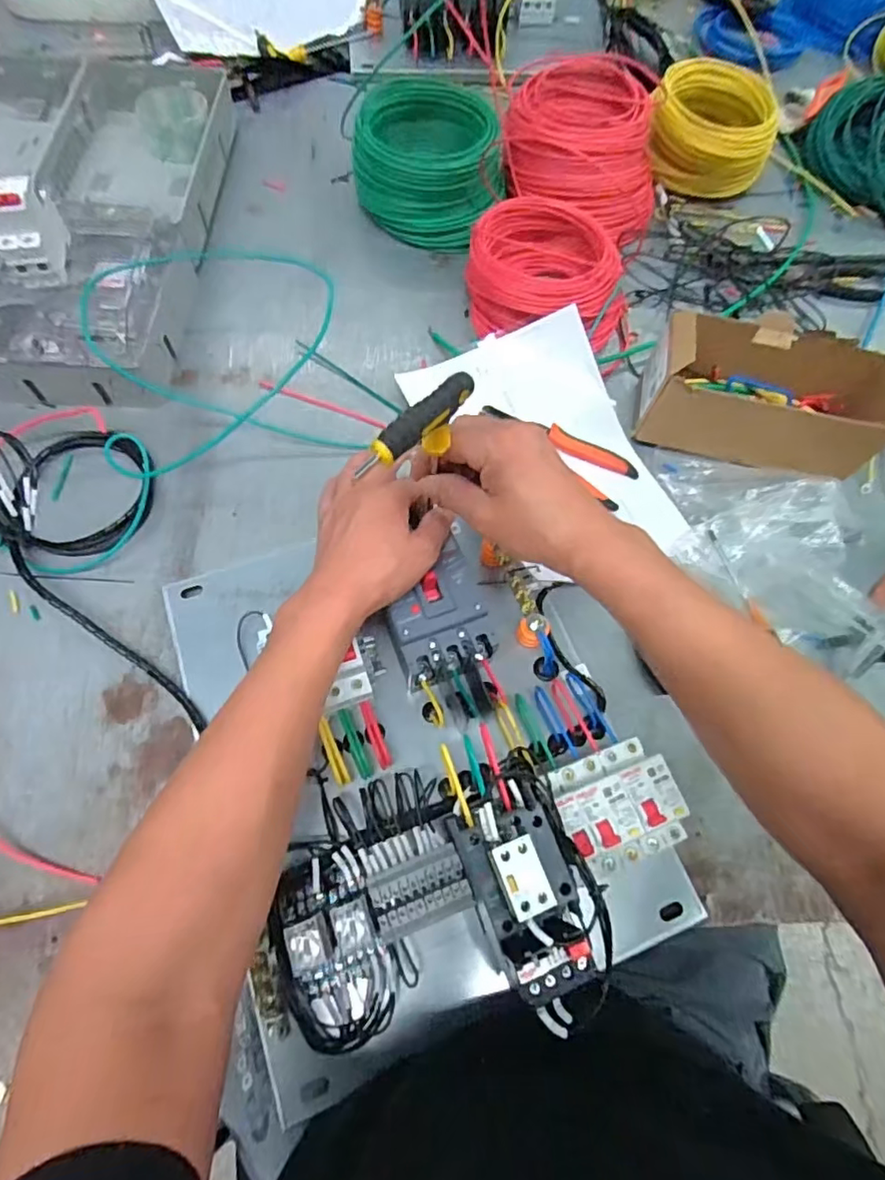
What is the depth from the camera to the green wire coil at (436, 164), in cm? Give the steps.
Opposite edges: (427, 77), (428, 251)
Physical span across the view: about 21.0 cm
Span in the image = sqrt((428 - 427)^2 + (251 - 77)^2) = 174 px
Focal length: about 580 px
Distance = focal length * physical span / span in the image = 580 * 21.0 / 174 = 70.0 cm
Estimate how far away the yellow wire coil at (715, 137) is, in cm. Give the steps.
Opposite edges: (712, 58), (712, 200)
Physical span across the view: about 18.9 cm
Span in the image = 200 - 58 = 142 px
Distance = focal length * physical span / span in the image = 580 * 18.9 / 142 = 77.2 cm
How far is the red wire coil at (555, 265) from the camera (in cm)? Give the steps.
Opposite edges: (464, 275), (622, 275)
Physical span across the view: about 17.9 cm
Span in the image = 622 - 464 = 158 px
Distance = focal length * physical span / span in the image = 580 * 17.9 / 158 = 65.7 cm
